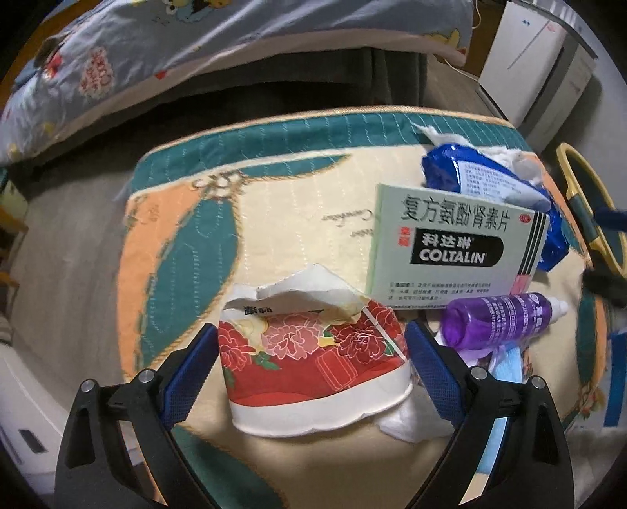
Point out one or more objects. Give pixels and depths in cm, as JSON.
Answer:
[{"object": "torn paper cup", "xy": [314, 352], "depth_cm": 10.1}, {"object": "patterned mat", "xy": [274, 219], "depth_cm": 16.9}]

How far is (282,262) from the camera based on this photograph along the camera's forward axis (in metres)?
0.157

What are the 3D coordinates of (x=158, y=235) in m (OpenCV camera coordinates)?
(-0.124, -0.019, 0.162)

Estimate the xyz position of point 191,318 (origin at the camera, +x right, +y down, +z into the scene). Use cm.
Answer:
(-8.0, 3.9, 14.0)

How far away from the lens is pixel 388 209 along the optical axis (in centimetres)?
11.3

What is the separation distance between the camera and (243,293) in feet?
0.330

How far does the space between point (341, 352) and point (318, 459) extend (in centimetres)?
7.9

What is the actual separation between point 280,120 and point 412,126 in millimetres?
134

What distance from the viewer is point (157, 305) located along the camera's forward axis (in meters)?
0.142

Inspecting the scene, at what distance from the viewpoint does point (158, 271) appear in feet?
0.497

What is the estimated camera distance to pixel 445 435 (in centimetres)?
10.3

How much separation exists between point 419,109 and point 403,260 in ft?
0.720

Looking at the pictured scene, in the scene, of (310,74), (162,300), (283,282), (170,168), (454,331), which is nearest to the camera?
(283,282)

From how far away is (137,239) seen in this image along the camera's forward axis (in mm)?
161

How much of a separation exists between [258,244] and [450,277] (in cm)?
12.5

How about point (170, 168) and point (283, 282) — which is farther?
point (170, 168)

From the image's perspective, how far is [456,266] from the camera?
120 mm

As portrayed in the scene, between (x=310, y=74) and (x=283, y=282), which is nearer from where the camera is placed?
(x=283, y=282)
